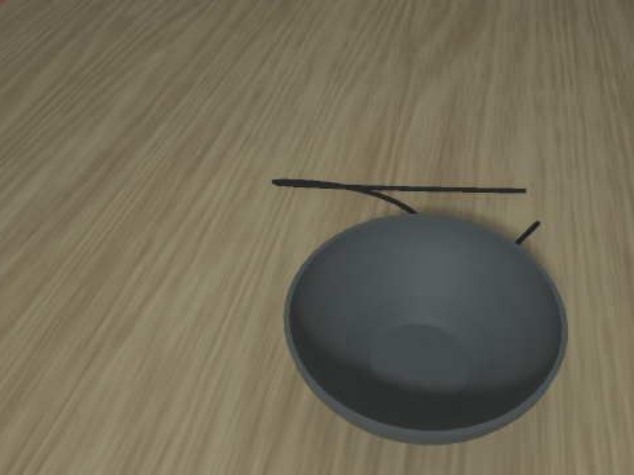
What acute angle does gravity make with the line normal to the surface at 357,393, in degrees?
39

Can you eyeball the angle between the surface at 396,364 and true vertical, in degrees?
90

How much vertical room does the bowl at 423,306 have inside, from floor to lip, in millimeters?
54

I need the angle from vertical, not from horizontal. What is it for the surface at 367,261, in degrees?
36

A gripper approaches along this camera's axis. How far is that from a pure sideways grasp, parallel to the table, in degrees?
44

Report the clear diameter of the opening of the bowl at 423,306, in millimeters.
147

